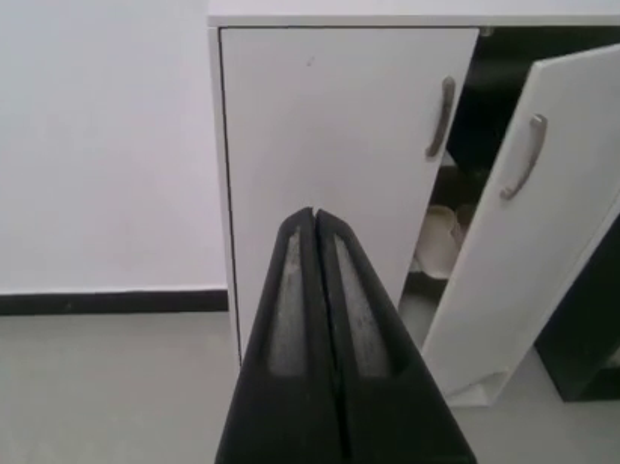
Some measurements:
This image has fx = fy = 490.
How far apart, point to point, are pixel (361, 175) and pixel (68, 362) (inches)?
34.8 in
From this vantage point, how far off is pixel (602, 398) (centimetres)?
118.6 cm
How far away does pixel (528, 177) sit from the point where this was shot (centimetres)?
62.0 cm
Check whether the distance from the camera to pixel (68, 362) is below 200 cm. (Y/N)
Y
